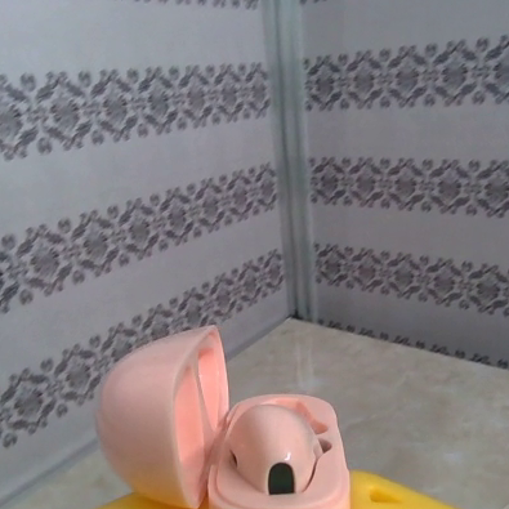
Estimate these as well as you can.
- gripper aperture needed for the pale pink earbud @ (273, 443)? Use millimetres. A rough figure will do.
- 13 mm
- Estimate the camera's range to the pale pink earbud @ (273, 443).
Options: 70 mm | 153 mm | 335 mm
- 70 mm
